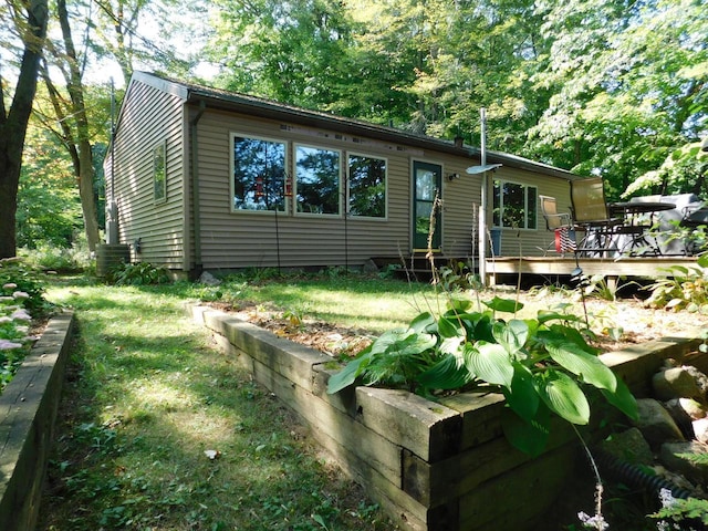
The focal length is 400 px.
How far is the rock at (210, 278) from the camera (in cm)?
630.1
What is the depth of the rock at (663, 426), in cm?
177.3
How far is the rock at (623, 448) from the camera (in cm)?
165.0
